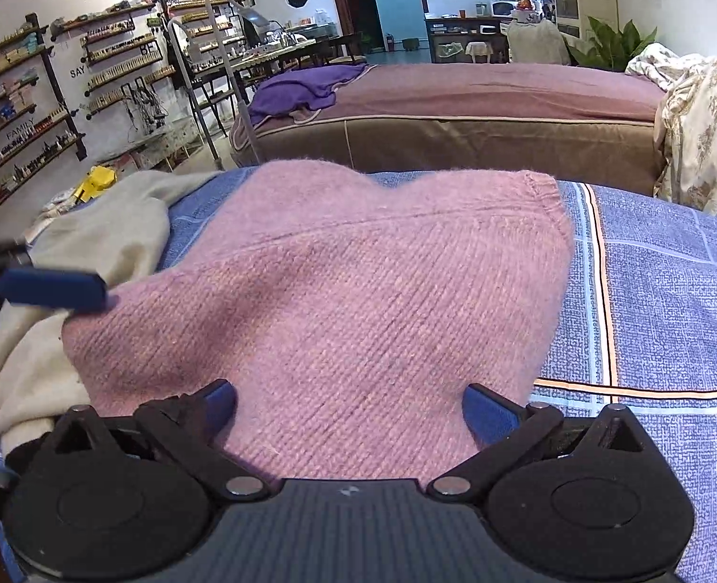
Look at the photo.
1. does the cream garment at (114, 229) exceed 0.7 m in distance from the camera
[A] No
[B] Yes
[A]
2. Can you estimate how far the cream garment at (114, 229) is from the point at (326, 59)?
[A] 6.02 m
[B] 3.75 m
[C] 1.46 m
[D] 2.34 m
[B]
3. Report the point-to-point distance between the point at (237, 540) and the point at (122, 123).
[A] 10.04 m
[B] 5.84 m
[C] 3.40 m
[C]
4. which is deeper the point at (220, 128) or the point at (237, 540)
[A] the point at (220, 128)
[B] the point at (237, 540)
[A]
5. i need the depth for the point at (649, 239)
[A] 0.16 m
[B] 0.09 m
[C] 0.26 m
[C]
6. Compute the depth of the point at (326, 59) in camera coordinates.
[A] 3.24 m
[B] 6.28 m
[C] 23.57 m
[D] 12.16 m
[A]
